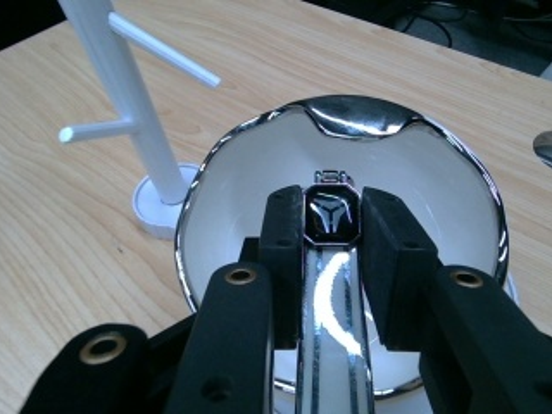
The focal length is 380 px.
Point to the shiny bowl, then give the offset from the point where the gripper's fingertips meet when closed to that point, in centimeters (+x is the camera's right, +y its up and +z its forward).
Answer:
[463,163], offset (5.8, 2.4, 3.3)

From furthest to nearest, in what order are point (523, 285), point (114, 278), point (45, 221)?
point (45, 221), point (114, 278), point (523, 285)

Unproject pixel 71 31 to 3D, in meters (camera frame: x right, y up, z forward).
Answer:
(-0.241, 0.207, 0.458)

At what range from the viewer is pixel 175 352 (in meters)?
0.07

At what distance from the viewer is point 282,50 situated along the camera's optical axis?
0.39 meters

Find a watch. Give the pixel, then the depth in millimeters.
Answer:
(332, 214), 107 millimeters

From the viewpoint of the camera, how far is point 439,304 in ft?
0.22

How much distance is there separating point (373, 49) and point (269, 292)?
374 millimetres

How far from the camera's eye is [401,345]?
8.0 centimetres

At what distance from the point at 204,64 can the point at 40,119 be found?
0.16 m

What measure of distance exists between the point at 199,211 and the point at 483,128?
25.2 centimetres

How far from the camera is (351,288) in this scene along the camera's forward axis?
0.295 feet

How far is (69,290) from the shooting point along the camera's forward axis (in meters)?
0.25

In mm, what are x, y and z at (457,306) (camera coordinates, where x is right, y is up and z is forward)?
(31, -17, 61)

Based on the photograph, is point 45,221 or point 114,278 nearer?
point 114,278

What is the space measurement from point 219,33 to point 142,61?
91mm

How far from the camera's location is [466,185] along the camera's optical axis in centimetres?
14.6

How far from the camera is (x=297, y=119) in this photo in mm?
161

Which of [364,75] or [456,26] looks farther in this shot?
[456,26]
